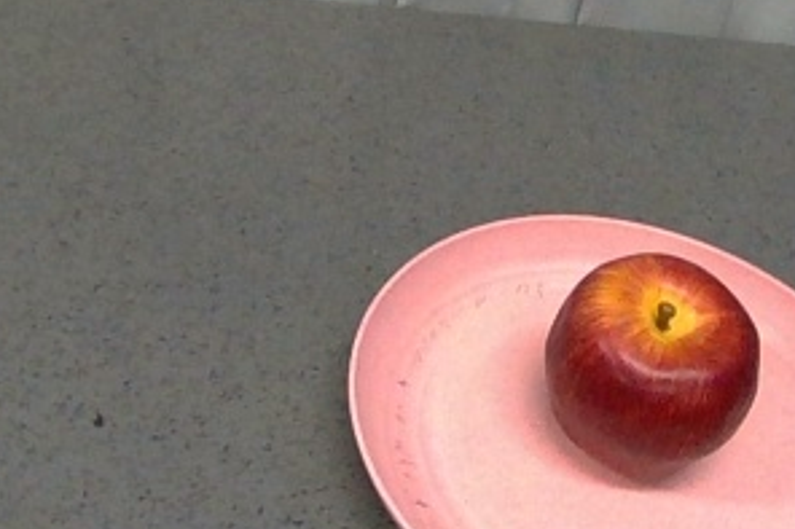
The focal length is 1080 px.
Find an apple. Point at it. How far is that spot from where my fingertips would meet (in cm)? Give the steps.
Where the fingertips would meet: at (416, 303), depth ≈ 10.2 cm
Apple: at (651, 339), depth ≈ 39.4 cm
Ahead = object depth - fingertip depth = 39.4 - 10.2 = 29.2 cm
Right of the fingertips ≈ 11.6 cm
Down from the fingertips ≈ 6.7 cm
Straight-line distance = √(ahead² + right² + down²) = √(29.2² + 11.6² + 6.7²) = 32.1 cm
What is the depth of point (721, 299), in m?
0.407
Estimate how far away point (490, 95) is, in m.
0.662
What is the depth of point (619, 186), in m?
0.592
